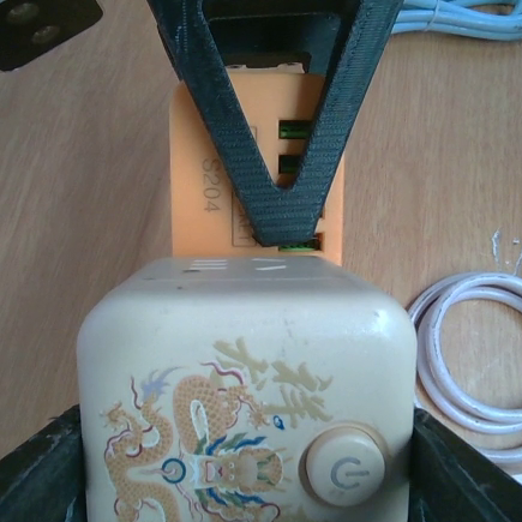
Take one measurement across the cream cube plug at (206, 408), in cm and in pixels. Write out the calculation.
Actual size: about 5.4 cm
Endpoints: (81, 408), (413, 408)
Size in pixels = 413 - 81 = 332 px
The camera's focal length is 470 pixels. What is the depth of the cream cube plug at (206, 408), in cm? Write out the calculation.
Depth = focal length * actual size / size in pixels = 470 * 5.4 / 332 = 7.6 cm
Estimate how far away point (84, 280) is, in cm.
28.7
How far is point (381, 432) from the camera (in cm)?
7.6
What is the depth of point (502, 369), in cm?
26.8
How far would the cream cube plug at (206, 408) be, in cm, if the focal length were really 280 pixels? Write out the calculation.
Depth = focal length * actual size / size in pixels = 280 * 5.4 / 332 = 4.6 cm
